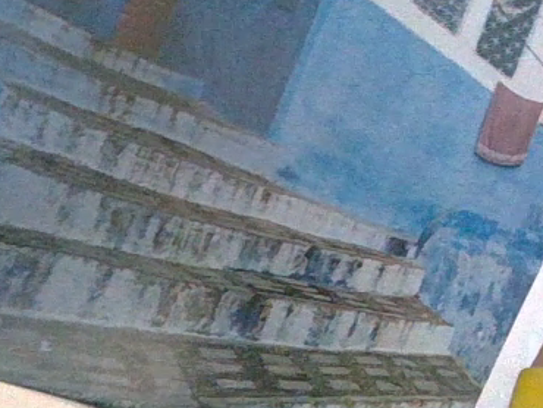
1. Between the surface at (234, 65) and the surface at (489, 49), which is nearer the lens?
The surface at (234, 65).
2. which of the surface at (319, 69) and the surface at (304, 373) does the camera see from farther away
The surface at (304, 373).
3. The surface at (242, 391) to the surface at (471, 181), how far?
3.0 inches.
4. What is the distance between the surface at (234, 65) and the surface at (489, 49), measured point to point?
2.7 inches.
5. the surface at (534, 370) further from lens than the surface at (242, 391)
No.
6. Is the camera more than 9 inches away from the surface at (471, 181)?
No.
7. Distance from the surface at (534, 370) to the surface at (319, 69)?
2.4 inches.
